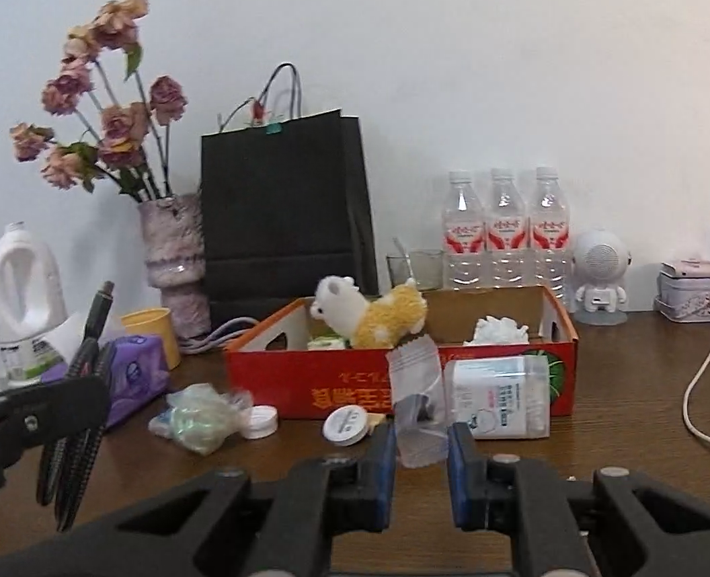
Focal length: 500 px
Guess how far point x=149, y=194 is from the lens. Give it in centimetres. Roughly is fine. about 80 centimetres
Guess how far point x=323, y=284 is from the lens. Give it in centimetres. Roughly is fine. about 61 centimetres
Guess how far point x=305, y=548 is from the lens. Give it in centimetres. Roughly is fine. about 6 centimetres
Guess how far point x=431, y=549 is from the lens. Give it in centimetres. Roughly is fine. about 27 centimetres
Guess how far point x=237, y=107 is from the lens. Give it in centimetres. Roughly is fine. about 81 centimetres
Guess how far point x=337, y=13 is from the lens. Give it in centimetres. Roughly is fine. about 76 centimetres
